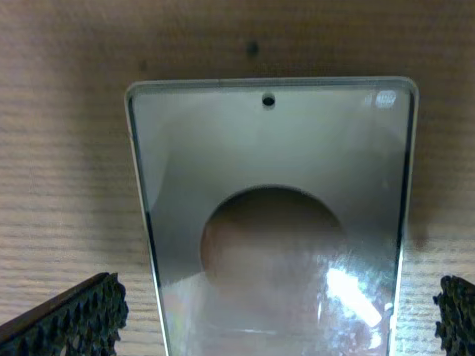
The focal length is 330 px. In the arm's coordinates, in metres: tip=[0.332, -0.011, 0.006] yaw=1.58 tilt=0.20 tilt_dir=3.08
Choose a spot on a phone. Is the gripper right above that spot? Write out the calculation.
Phone: pixel (269, 219)
Going straight down, the gripper lands at: (283, 277)
Error right in the image ≈ -0.005 m
Error up in the image ≈ 0.020 m
Image right, in the arm's axes = (cos(yaw), sin(yaw)) = (cos(1.58), sin(1.58)) = (-0.009, 1.000)
Image up, in the arm's axes = (-sin(yaw), cos(yaw)) = (-1.000, -0.009)
Move = error right × image right + error up × image up = -0.005 × (-0.009, 1.000) + 0.020 × (-1.000, -0.009) = (-0.020, -0.005) m
New position = tip + move = (0.332, -0.011) + (-0.020, -0.005) = (0.312, -0.016) m
Distance to move = √((-0.020)² + (-0.005)²) = 0.021 m
Lined up (within 0.02 m)? 0.021 ≥ 0.02, so no
